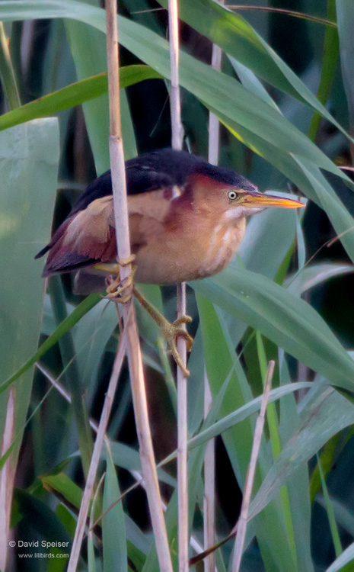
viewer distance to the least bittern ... 29.6 inches.
